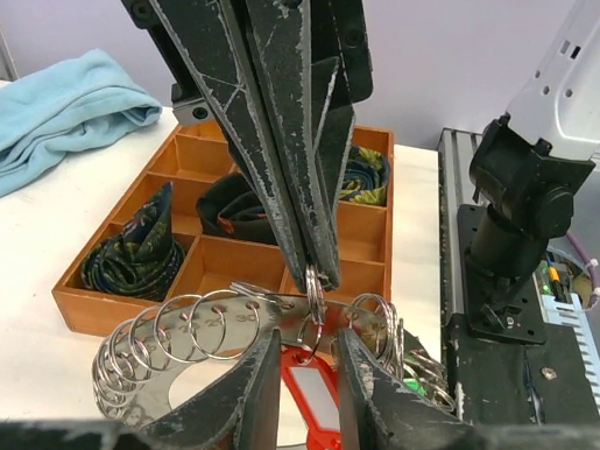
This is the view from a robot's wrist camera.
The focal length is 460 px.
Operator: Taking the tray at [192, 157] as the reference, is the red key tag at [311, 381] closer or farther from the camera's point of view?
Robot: closer
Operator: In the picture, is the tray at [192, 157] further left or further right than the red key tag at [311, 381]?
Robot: left
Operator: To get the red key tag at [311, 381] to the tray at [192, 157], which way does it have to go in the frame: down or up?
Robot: up
